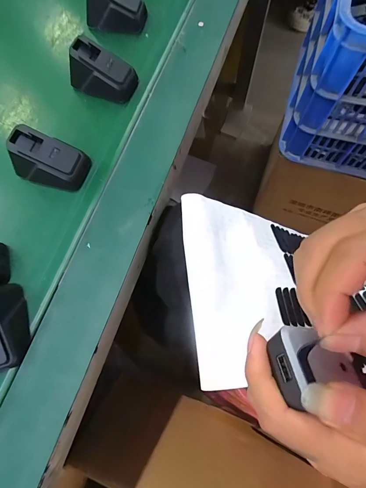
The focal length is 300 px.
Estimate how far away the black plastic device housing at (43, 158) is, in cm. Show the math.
Opposite edges: (6, 143), (86, 178)
Physical size: about 8.4 cm
Size in the image = sqrt((86 - 6)^2 + (178 - 143)^2) = 87 px
Depth = focal length * physical size / size in the image = 300 * 8.4 / 87 = 29.0 cm
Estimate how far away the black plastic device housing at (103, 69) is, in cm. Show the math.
Opposite edges: (69, 49), (134, 91)
Physical size: about 8.3 cm
Size in the image = sqrt((134 - 69)^2 + (91 - 49)^2) = 77 px
Depth = focal length * physical size / size in the image = 300 * 8.3 / 77 = 32.3 cm
